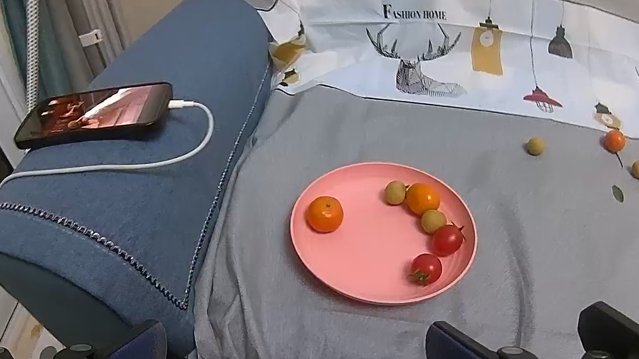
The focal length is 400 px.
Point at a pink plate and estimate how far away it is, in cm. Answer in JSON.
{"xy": [364, 259], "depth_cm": 41.3}
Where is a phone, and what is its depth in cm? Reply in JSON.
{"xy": [116, 112], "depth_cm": 33.7}
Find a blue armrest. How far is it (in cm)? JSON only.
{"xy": [84, 250], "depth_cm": 26.1}
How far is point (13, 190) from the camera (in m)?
0.283
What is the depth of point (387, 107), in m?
0.609
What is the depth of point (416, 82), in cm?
65.1
